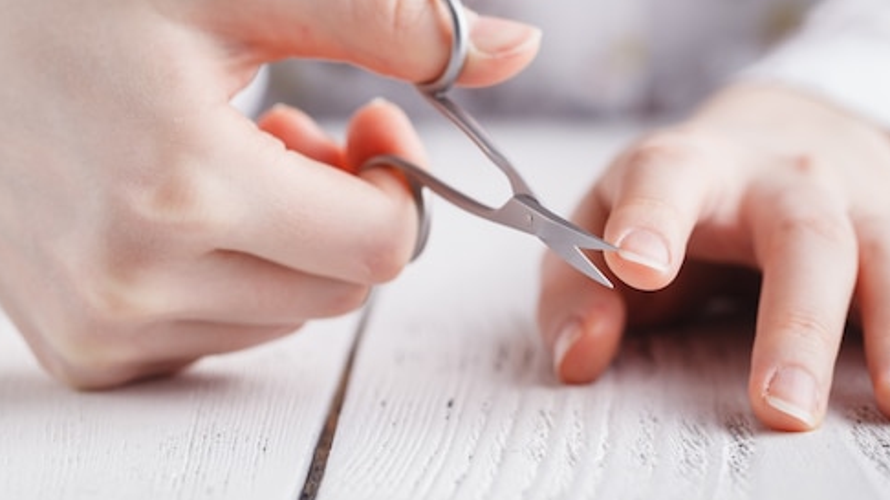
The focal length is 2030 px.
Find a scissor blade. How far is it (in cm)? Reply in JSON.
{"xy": [559, 235], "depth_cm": 43.6}
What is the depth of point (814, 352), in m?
0.430
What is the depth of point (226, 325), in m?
0.462
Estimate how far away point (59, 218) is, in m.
0.448
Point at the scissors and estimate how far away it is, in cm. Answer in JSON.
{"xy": [520, 191], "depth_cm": 45.2}
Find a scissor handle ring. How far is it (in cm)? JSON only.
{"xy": [456, 37], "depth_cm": 43.7}
